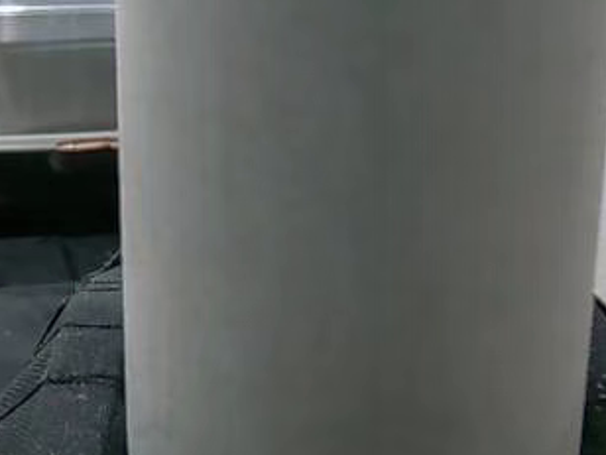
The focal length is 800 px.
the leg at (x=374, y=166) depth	0.056 m
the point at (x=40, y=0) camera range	0.737 m
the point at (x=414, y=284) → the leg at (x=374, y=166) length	0.009 m
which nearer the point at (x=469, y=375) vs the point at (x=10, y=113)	the point at (x=469, y=375)
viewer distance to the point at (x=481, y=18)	0.057 m
